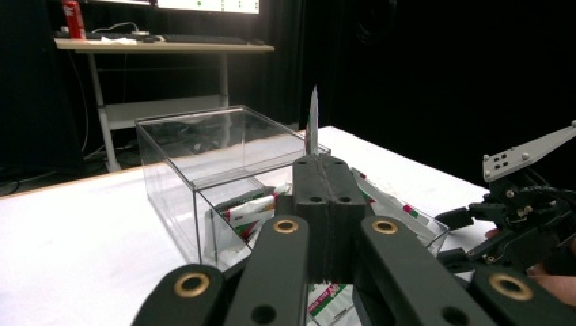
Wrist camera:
> the depth at pixel [336, 243]?
1. 4.4 centimeters
2. 8.1 centimeters
2.
